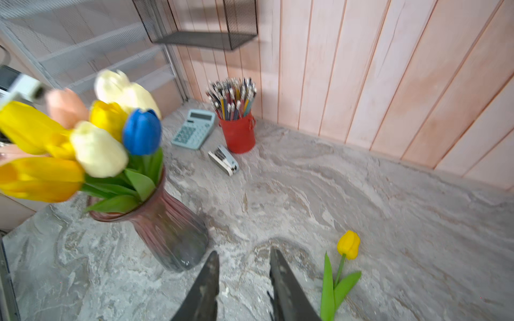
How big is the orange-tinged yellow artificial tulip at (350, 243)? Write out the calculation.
Physical size ≈ 4.1 cm
Edges: (345, 254), (356, 233)
Apparent size = √((356 − 345)² + (254 − 233)²) = 24 px
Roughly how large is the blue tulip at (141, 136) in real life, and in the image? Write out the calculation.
Physical size ≈ 4.0 cm
Edges: (141, 155), (143, 111)
Apparent size = √((143 − 141)² + (155 − 111)²) = 44 px
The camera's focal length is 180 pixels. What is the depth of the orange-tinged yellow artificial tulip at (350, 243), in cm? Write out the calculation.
Distance = focal length × physical size ÷ apparent size = 180 × 4.1 ÷ 24 = 30.7 cm
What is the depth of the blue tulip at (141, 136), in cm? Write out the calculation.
Distance = focal length × physical size ÷ apparent size = 180 × 4.0 ÷ 44 = 16.4 cm
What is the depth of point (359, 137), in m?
0.492
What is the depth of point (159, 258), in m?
0.312
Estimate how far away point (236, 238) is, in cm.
38.4
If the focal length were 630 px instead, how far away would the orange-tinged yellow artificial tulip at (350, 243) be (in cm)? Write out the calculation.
Distance = focal length × physical size ÷ apparent size = 630 × 4.1 ÷ 24 = 107.6 cm
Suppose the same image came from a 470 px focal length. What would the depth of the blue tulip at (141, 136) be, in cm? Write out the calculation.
Distance = focal length × physical size ÷ apparent size = 470 × 4.0 ÷ 44 = 42.7 cm
